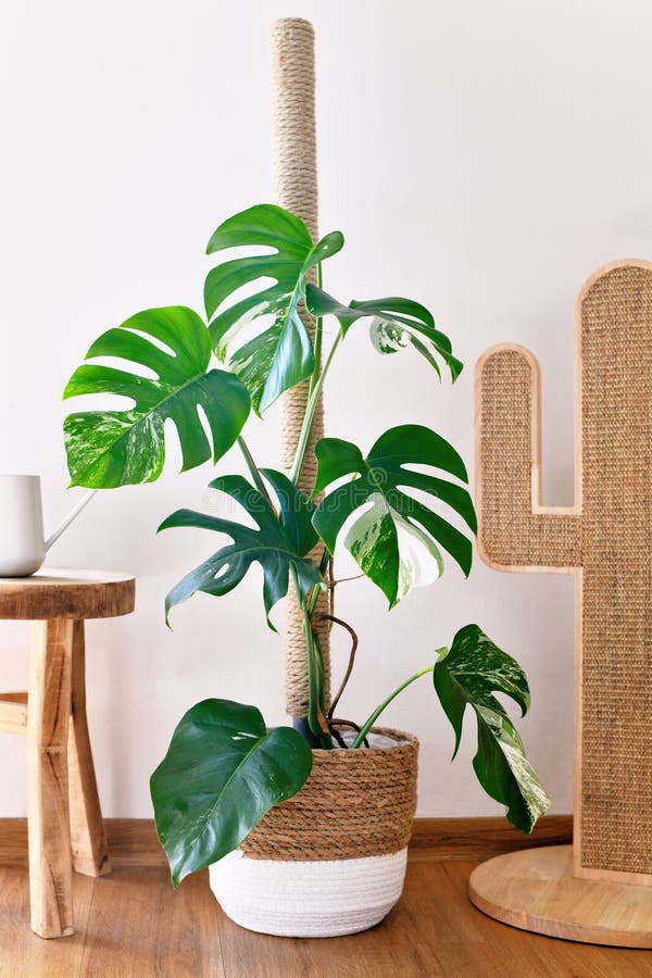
Find the depth of the jute rope basket planter at (x=329, y=845).
[A] 3.72 meters
[B] 0.61 meters
[C] 1.11 meters
[D] 2.03 meters
D
Find the depth of the wooden stool leg at (x=49, y=779).
[A] 4.42 meters
[B] 2.05 meters
B
Find the depth of the sisal rope wrapping at (x=304, y=208).
[A] 0.34 meters
[B] 1.17 meters
[C] 0.63 meters
[D] 2.18 meters
D
Find the depth of the monstera deliciosa plant at (x=292, y=519).
[A] 0.98 meters
[B] 2.01 meters
B
Find the depth of the large green leaf at (x=492, y=721).
[A] 2.02 meters
[B] 0.93 meters
A
Measured side to side, is the wooden stool leg at (x=49, y=779) larger than 0.02 meters?
[A] Yes
[B] No
A
How long is the sisal rope wrapping at (x=304, y=208) from one end to the other?
[A] 0.21 meters
[B] 0.95 meters
[C] 0.44 meters
B
need width of the monstera deliciosa plant at (x=292, y=519)
[A] 2.17 meters
[B] 0.65 meters
[C] 0.36 meters
[D] 1.19 meters
B
